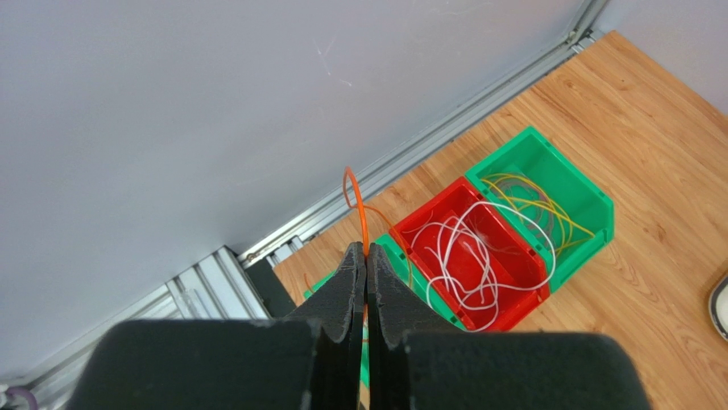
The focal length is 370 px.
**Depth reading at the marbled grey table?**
Marbled grey table not visible.

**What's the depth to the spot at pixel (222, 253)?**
Around 513 millimetres.

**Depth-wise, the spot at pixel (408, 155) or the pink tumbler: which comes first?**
Not found.

